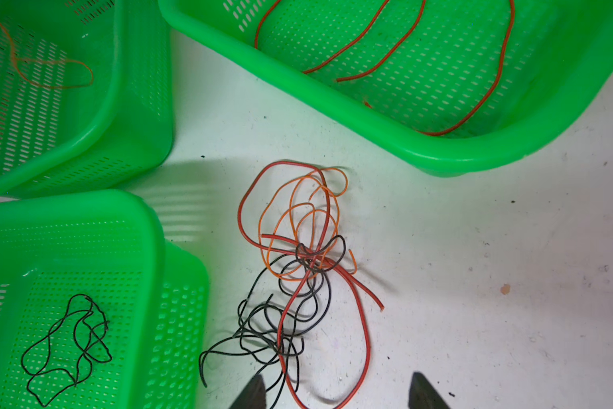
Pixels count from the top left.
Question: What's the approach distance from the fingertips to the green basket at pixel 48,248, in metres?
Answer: Moving straight along its axis, the tool tip reaches the level of the green basket at pixel 48,248 after 0.214 m.

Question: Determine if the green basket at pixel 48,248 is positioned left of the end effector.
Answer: yes

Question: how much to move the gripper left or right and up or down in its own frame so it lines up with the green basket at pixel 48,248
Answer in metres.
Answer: The sideways and vertical offset from the gripper's axis to the green basket at pixel 48,248 is 0.328 m to the left and 0.066 m down.

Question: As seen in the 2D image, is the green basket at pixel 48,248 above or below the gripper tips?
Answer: In the 2D image, the green basket at pixel 48,248 is above the gripper tips.

